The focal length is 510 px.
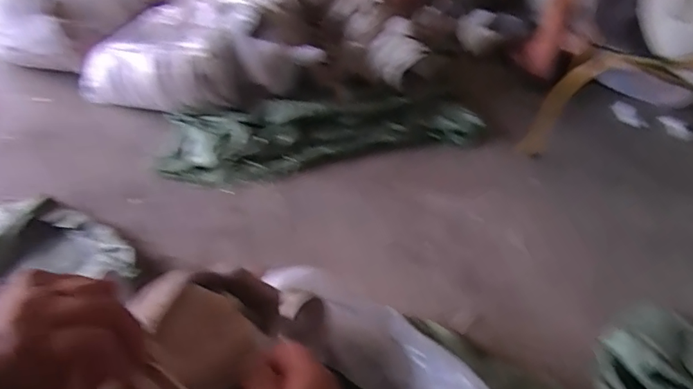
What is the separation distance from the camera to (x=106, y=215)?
1053 millimetres

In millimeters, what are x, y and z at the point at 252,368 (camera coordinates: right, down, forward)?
(-66, 122, 356)

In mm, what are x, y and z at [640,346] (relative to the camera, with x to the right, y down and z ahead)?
(455, 236, 783)

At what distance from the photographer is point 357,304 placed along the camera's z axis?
0.799 metres

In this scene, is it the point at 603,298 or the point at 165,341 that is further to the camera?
the point at 603,298

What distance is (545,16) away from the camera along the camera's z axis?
1440 millimetres

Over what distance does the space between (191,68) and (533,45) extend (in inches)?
38.31

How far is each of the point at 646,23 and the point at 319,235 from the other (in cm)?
73.0

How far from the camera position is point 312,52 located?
1.251 meters

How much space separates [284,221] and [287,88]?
1.269 feet

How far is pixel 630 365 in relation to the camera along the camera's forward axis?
2.561 ft

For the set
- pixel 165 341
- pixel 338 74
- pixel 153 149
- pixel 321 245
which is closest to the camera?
pixel 165 341

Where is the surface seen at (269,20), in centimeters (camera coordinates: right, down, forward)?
(-19.7, -44.5, 129.4)

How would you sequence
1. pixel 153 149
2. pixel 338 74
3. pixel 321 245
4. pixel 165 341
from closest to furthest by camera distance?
1. pixel 165 341
2. pixel 321 245
3. pixel 153 149
4. pixel 338 74

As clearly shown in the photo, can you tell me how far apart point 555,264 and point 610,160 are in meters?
0.539

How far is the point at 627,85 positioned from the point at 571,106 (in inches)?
6.23

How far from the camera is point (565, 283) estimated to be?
110.1 cm

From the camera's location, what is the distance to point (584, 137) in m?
1.501

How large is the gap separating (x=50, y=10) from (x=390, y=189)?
939mm

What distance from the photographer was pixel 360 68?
1.333m

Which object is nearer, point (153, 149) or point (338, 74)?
point (153, 149)

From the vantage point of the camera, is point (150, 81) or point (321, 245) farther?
point (150, 81)

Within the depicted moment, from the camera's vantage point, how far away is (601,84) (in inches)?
57.33
